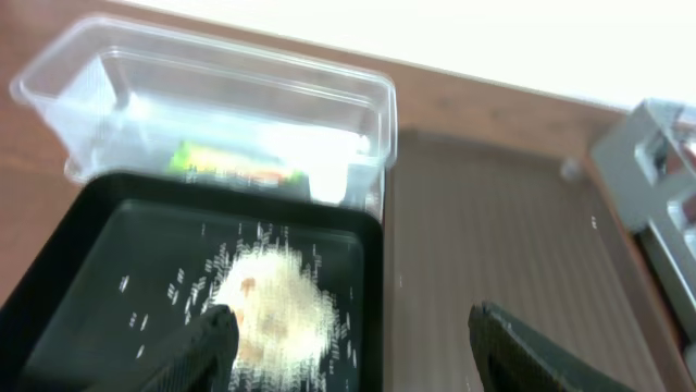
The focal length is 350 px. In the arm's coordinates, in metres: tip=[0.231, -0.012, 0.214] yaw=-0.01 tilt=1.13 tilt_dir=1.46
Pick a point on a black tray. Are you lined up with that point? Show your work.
Black tray: pixel (144, 228)
Where the gripper would land, going straight down: below the picture
Offset right in the picture ≈ -0.152 m
Offset up in the picture ≈ 0.147 m
Picture right, in the arm's axes = (cos(yaw), sin(yaw)) = (cos(-0.01), sin(-0.01)) = (1.000, -0.010)
Picture up, in the arm's axes = (-sin(yaw), cos(yaw)) = (0.010, 1.000)
Move = offset right × picture right + offset up × picture up = -0.152 × (1.000, -0.010) + 0.147 × (0.010, 1.000) = (-0.151, 0.149) m
New position = tip + move = (0.231, -0.012) + (-0.151, 0.149) = (0.080, 0.137) m
Length of the move = √((-0.151)² + 0.149²) = 0.212 m
Lined up (within 0.02 m)? 0.212 ≥ 0.02, so no
